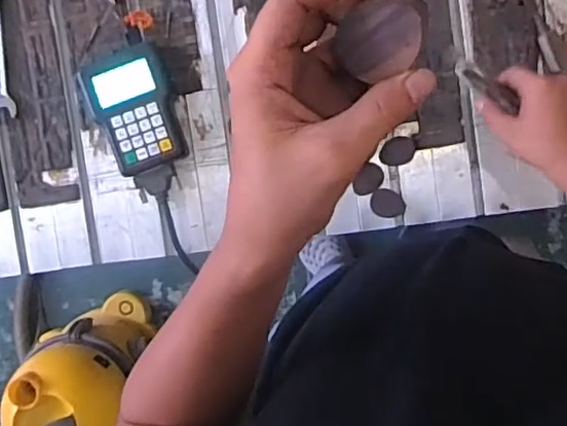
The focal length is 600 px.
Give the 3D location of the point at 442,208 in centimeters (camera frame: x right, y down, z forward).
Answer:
(20.0, -0.6, 76.0)

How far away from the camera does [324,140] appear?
0.256 m

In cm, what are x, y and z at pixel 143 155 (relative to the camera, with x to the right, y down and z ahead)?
(-17.5, -7.1, 75.2)

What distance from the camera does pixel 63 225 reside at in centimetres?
80.0

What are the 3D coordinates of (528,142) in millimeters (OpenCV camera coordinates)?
(230, -66, 565)

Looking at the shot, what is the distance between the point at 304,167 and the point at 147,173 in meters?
0.534

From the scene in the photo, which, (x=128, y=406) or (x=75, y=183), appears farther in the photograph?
(x=75, y=183)

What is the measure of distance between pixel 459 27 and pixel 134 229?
0.489m

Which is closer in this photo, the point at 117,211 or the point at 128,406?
the point at 128,406

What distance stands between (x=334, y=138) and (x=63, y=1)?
0.653 meters

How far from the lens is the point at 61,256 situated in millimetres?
800

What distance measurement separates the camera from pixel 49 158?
0.795 m

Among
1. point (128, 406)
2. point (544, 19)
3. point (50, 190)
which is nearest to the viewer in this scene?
point (128, 406)

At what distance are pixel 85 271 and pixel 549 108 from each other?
1.326m

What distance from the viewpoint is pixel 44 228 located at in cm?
80.3

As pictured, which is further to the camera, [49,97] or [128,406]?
[49,97]

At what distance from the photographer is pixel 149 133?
2.461ft

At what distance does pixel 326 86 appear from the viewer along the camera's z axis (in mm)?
297

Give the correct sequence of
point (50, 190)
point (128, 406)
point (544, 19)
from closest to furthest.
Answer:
1. point (128, 406)
2. point (544, 19)
3. point (50, 190)

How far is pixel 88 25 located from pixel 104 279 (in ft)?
3.196

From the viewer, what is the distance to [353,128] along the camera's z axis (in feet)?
0.853

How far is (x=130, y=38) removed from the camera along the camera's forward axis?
30.00 inches

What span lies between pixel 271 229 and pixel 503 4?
589 millimetres
